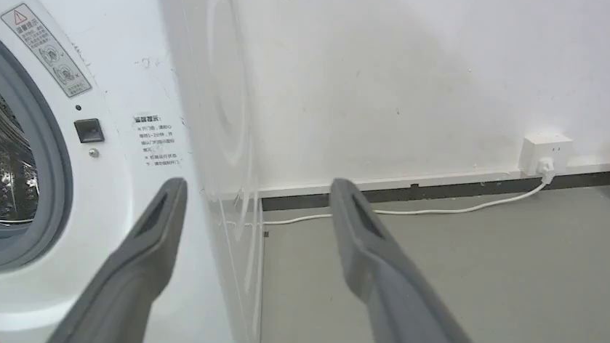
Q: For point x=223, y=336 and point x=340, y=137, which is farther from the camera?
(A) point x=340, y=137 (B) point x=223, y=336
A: A
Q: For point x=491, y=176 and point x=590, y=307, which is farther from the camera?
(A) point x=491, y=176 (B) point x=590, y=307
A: A
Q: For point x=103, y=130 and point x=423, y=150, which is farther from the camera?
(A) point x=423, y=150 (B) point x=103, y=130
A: A
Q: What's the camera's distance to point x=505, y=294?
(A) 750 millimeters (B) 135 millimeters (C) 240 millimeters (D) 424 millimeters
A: A
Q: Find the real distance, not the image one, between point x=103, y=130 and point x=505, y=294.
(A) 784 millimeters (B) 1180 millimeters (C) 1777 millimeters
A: A
